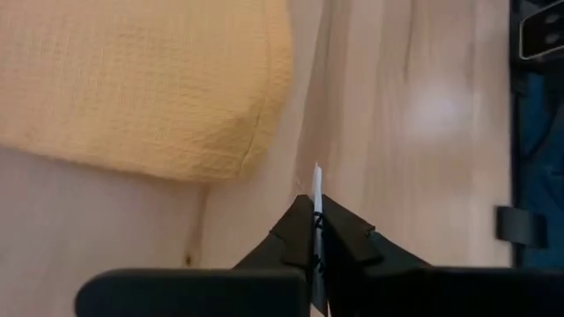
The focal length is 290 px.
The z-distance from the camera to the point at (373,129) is 18.7 centimetres.
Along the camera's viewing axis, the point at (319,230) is 9.2 centimetres out.
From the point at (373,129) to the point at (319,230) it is 11.4 centimetres.
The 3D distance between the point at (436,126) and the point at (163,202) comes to 19.2 centimetres.
